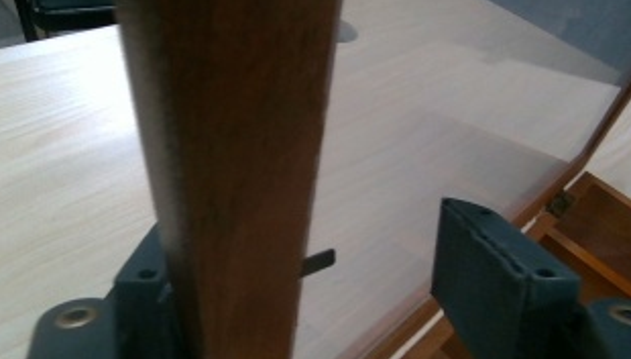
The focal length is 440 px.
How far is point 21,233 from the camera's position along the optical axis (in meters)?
0.222

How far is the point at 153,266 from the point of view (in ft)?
0.239

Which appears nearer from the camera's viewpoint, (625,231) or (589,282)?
(589,282)

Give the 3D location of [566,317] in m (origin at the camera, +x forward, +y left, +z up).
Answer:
(0.068, -0.038, -0.021)

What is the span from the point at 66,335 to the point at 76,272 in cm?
17.8

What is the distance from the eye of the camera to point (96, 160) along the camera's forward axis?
0.268 meters

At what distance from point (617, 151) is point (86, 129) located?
42.4cm

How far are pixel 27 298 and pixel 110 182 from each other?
83 mm

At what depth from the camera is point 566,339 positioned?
0.066 metres

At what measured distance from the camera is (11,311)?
0.194 meters

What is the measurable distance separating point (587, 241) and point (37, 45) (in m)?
0.410

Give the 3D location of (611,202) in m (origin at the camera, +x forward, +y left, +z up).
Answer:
(0.265, -0.170, -0.014)

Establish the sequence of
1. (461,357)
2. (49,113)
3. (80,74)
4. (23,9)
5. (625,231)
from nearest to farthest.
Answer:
(461,357), (625,231), (49,113), (80,74), (23,9)

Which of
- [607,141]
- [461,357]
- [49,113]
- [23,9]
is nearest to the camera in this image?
[461,357]

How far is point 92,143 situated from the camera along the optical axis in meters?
0.277

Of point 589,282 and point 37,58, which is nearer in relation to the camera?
point 589,282

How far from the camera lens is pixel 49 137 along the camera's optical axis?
0.273 metres

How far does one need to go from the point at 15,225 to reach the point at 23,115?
0.307 feet

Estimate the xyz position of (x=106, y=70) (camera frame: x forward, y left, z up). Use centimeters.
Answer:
(33.1, 16.0, 8.3)

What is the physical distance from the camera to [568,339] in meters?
0.066

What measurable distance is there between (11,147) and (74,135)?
3.7cm

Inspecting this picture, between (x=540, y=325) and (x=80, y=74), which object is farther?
(x=80, y=74)

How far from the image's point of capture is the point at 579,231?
0.901ft
